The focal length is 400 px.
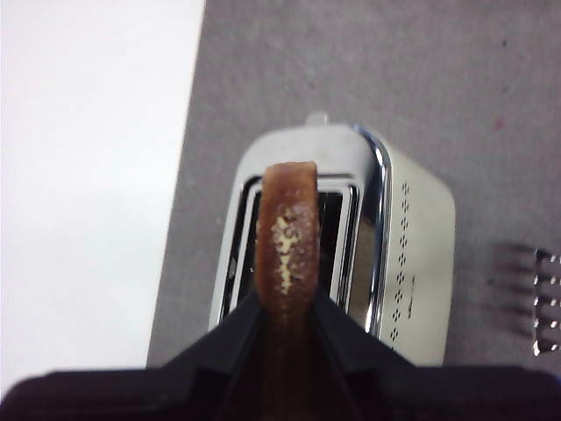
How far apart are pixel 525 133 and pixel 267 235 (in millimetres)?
379

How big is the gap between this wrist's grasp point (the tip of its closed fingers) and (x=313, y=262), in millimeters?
30

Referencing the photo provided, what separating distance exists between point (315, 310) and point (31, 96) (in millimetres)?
605

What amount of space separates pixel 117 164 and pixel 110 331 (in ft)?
0.886

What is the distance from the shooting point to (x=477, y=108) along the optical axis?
423 mm

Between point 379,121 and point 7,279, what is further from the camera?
point 7,279

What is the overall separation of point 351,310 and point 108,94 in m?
0.551

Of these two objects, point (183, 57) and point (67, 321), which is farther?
point (183, 57)

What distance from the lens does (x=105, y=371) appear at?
5.8cm

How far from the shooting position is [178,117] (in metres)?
0.734

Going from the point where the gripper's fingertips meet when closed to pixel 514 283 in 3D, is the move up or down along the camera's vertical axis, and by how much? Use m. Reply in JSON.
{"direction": "down", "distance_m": 0.041}

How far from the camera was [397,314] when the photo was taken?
28.9 cm

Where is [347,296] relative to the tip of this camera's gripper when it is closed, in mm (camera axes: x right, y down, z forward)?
(42, 32, 143)

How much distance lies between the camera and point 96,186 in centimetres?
62.4

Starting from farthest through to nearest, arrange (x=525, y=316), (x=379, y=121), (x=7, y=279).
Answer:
(x=7, y=279)
(x=379, y=121)
(x=525, y=316)

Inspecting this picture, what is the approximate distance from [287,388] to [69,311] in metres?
0.602

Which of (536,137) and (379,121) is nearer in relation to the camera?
(536,137)

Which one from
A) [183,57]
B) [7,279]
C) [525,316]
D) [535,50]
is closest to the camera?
[525,316]

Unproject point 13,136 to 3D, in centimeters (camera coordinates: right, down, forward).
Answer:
(-36.8, -10.1, 53.8)

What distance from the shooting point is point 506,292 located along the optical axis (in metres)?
0.377

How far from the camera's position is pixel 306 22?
60.1 cm

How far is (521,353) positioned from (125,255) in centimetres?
56.9

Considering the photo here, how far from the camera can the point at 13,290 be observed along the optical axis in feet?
1.777

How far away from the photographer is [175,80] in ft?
2.393

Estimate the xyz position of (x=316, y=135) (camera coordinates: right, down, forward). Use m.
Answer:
(0.023, -0.061, 0.321)

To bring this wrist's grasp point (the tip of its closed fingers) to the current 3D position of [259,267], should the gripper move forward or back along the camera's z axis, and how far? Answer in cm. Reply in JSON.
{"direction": "back", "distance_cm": 2.6}

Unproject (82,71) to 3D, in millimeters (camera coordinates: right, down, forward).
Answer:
(-308, -211, 605)
